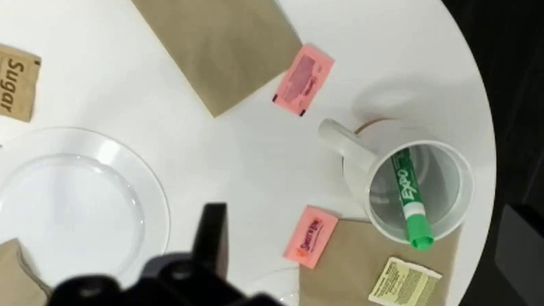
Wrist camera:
**Question:** I need the depth offset of the spot at 21,291 relative to the green marker at 412,196, please. (Unit: metres)
**Answer:** approx. 0.073 metres

**Question:** camera to the yellow packet at 405,284 distance pls
(Unit: metres)
**Answer:** approx. 0.541 metres

**Question:** Please report the distance between the lens and the spot at 239,258. (Unit: metres)
**Answer:** approx. 0.517 metres

**Question:** Give me the range from the camera to the spot at 474,125. (Unit: metres)
**Answer:** approx. 0.504 metres

**Question:** Find the distance between the spot at 171,176 and the camera. (Unit: metres)
**Answer:** approx. 0.487 metres

**Question:** For this image, determine the depth of the spot at 376,285. (Unit: metres)
**Answer:** approx. 0.537 metres

**Question:** Let me know the depth of the spot at 433,147. (Unit: metres)
**Answer:** approx. 0.440 metres

**Question:** Find the depth of the spot at 383,255. (Unit: metres)
**Answer:** approx. 0.530 metres

